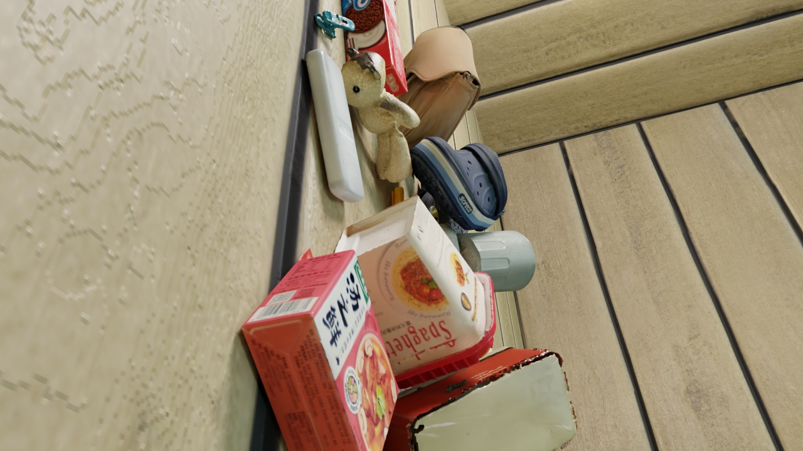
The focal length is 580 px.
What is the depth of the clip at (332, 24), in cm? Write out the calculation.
Edges: (316, 24), (354, 24)
Actual size parallel to the image plane ~ 3.9 cm
Apparent size = 354 - 316 = 38 px
Depth = focal length * actual size / apparent size = 580 * 3.9 / 38 = 59.5 cm
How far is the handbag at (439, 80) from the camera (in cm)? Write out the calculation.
Edges: (446, 26), (446, 141)
Actual size parallel to the image plane ~ 15.8 cm
Apparent size = 141 - 26 = 115 px
Depth = focal length * actual size / apparent size = 580 * 15.8 / 115 = 79.7 cm
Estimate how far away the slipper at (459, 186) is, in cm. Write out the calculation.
Edges: (413, 174), (504, 174)
Actual size parallel to the image plane ~ 14.8 cm
Apparent size = 504 - 413 = 91 px
Depth = focal length * actual size / apparent size = 580 * 14.8 / 91 = 94.3 cm
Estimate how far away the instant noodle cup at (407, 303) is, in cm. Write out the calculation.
Edges: (386, 207), (461, 369)
Actual size parallel to the image plane ~ 15.1 cm
Apparent size = sqrt((461 - 386)**2 + (369 - 207)**2) = 179 px
Depth = focal length * actual size / apparent size = 580 * 15.1 / 179 = 48.9 cm
